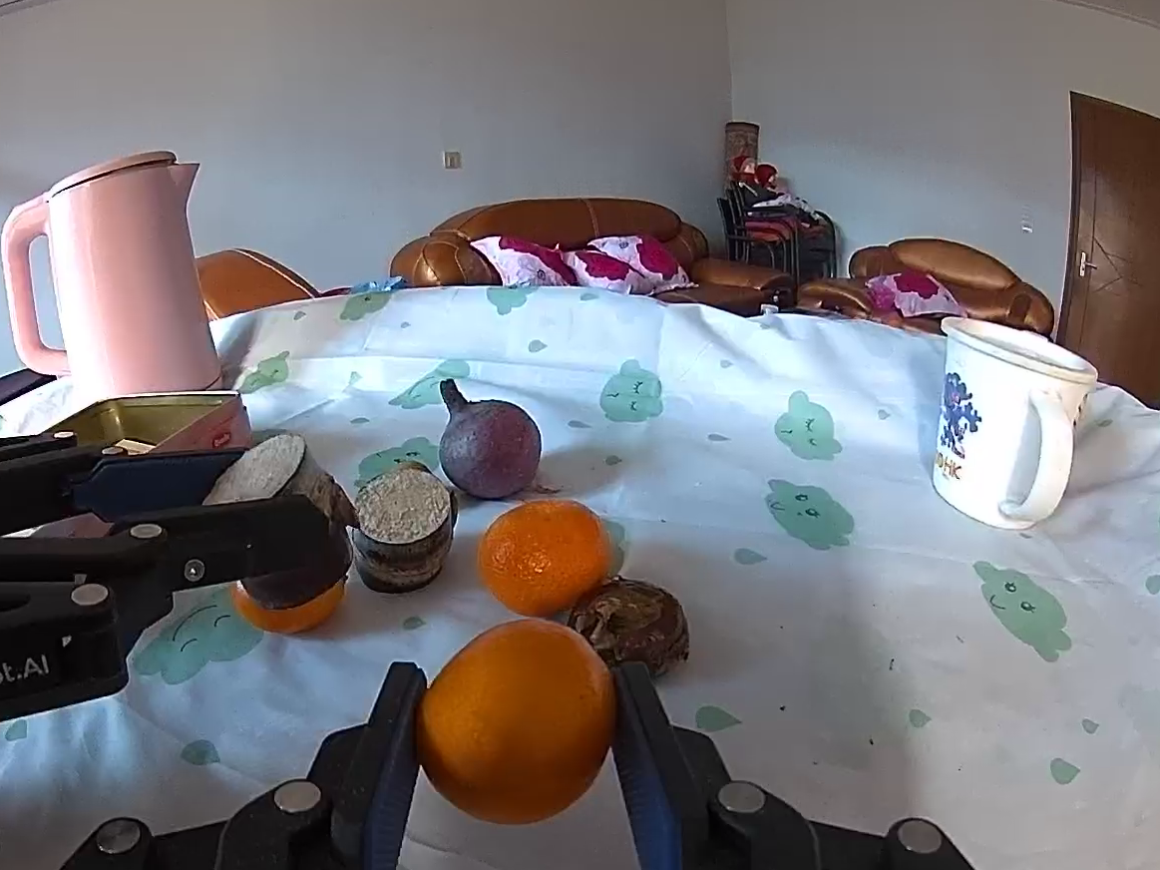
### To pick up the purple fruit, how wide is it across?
About 4.6 cm.

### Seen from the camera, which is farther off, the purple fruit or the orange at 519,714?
The purple fruit.

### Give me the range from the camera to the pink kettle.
About 40.2 cm.

